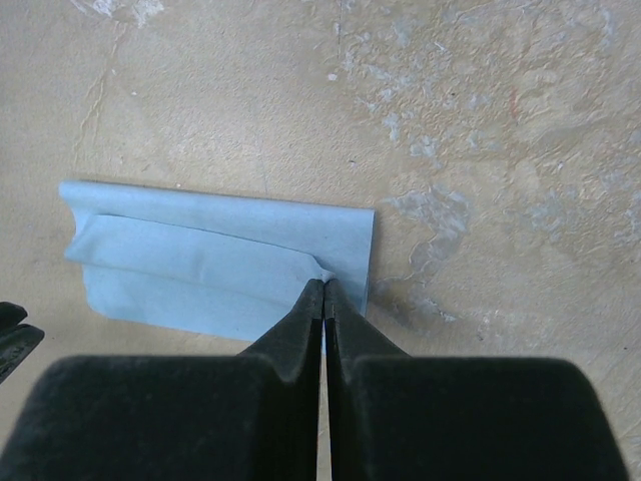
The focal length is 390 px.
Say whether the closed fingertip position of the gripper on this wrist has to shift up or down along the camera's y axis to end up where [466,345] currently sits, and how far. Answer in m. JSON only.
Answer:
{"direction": "down", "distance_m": 0.024}

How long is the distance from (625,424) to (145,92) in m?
0.23

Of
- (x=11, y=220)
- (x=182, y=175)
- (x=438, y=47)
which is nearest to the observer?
(x=438, y=47)

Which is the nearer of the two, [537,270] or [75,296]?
[537,270]

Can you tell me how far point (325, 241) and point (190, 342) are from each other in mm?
83

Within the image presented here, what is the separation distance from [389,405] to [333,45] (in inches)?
5.45

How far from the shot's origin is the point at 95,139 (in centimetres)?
17.0

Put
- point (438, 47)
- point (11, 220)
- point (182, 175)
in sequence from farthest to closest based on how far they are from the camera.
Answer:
point (11, 220), point (182, 175), point (438, 47)

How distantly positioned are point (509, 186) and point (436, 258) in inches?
1.43

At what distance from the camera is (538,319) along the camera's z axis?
0.15 meters

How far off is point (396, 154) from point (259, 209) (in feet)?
0.19

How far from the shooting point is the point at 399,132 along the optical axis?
14.3cm

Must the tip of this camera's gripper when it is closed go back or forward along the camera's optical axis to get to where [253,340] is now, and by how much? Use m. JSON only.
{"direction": "forward", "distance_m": 0.025}

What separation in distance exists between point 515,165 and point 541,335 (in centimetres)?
6.6

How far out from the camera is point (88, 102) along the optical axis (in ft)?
0.55

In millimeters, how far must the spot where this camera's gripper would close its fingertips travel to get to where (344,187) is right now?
39

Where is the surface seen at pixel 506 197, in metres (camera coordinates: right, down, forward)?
(0.064, -0.017, 0.141)

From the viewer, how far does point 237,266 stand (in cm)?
16.4

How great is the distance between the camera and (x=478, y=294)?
0.15m

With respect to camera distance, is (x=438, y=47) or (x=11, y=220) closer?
(x=438, y=47)

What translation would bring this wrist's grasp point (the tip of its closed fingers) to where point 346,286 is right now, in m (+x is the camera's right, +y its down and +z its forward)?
(0.009, 0.000, 0.008)

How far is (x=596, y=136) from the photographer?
0.428 ft

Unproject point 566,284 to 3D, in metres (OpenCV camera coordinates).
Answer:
(0.088, 0.014, 0.143)

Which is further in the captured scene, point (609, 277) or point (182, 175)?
point (182, 175)

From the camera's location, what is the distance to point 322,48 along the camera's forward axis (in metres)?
0.14

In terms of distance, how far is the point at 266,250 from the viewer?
16.0cm

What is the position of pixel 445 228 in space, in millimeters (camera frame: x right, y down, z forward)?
(44, -6, 148)
